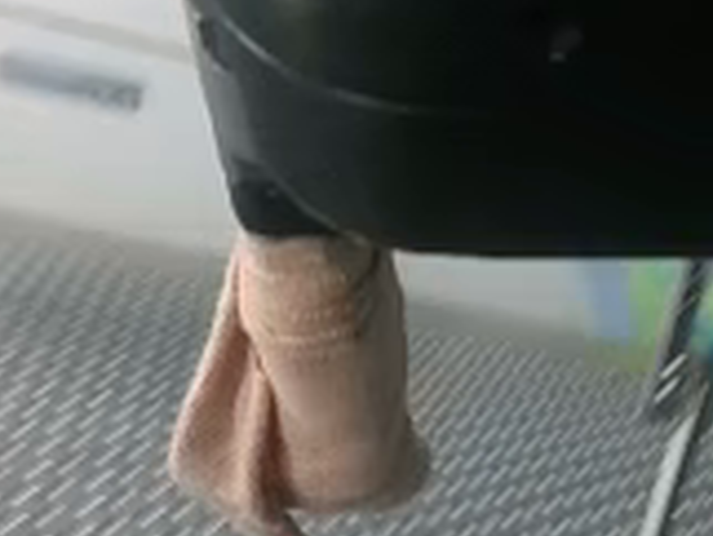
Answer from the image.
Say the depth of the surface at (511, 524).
about 0.503 m
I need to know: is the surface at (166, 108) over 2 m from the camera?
no
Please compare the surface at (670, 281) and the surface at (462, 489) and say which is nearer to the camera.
the surface at (462, 489)
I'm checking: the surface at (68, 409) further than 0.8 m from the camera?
no
